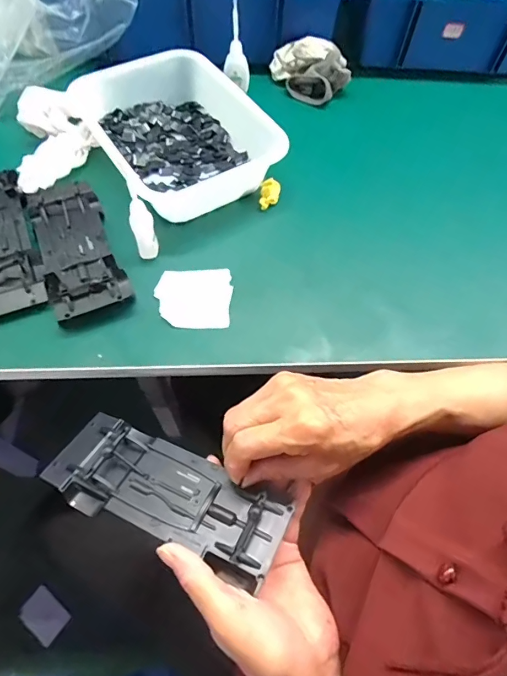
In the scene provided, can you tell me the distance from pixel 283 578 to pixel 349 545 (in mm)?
57

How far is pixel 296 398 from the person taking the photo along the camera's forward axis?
29.4cm

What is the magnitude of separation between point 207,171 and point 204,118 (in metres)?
0.092

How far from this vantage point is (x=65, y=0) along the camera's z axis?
538 millimetres

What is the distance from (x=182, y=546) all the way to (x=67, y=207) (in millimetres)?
369

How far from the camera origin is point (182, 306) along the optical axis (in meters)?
0.430

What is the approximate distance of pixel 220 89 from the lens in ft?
1.718

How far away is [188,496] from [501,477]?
218 mm

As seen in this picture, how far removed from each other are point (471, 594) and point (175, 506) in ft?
0.654

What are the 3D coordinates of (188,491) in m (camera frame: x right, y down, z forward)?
(-0.051, 0.119, 0.326)

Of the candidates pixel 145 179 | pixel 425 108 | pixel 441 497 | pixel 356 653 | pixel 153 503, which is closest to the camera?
pixel 356 653

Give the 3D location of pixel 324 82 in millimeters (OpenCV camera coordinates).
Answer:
(98, -351, 575)

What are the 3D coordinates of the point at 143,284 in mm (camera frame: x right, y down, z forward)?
(-116, -56, 441)

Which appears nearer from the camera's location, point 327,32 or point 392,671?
point 392,671

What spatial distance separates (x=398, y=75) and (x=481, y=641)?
740mm

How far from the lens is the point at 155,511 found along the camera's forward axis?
31.3cm

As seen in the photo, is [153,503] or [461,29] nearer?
[153,503]

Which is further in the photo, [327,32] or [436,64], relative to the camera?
[436,64]

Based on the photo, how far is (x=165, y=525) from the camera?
306mm

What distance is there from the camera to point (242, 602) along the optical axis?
0.271m

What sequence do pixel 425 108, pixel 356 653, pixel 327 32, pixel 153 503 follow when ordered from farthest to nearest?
pixel 425 108, pixel 327 32, pixel 153 503, pixel 356 653

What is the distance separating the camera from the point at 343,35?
61.3 centimetres

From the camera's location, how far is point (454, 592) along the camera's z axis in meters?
0.234
